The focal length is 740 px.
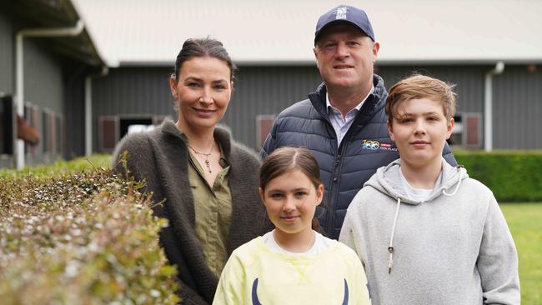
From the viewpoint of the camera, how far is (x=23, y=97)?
1389cm

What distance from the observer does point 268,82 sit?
20688mm

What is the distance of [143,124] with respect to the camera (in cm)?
2075

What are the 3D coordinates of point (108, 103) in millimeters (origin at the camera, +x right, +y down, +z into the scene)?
(-4447, -1337, 20422)

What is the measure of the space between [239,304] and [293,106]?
165 centimetres

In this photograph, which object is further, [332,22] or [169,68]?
[169,68]

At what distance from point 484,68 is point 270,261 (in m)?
19.3

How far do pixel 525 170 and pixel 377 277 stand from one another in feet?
54.6

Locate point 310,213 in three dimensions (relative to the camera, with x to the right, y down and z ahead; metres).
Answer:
(0.17, 0.26, 3.13)

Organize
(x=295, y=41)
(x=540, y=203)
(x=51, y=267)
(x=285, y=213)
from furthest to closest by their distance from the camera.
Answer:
(x=295, y=41), (x=540, y=203), (x=285, y=213), (x=51, y=267)

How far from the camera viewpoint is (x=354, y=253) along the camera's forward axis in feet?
10.4

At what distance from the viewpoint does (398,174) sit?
3.46 metres

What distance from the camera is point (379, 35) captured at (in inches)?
918

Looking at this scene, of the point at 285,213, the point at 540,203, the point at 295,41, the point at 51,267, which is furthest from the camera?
the point at 295,41

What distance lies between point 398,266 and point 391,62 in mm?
17771

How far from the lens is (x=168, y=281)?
2359mm

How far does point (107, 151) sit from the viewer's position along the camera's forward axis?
808 inches

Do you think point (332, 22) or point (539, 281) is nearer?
point (332, 22)

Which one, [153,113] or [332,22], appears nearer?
[332,22]

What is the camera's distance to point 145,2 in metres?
26.2

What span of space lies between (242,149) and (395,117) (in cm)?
81

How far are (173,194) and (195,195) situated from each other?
6.2 inches

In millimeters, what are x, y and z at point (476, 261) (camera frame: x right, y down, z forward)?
(889, 471, 3223)
